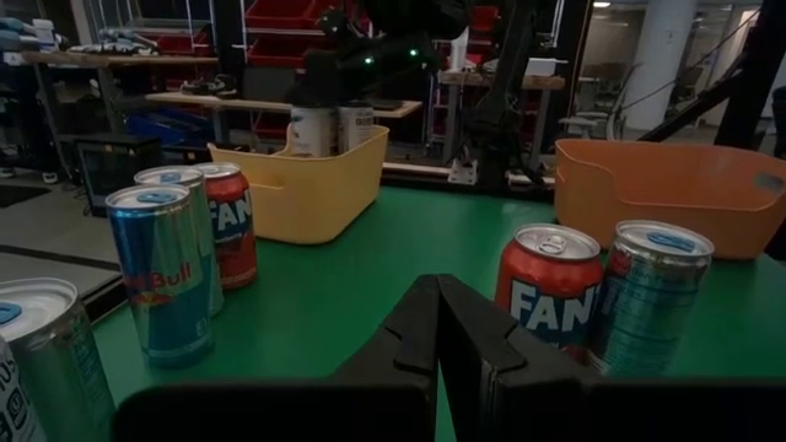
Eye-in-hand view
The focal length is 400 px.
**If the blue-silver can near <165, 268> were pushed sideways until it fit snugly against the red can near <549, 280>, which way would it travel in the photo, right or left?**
right

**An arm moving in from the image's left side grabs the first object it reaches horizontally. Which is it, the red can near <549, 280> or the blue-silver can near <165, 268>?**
the blue-silver can

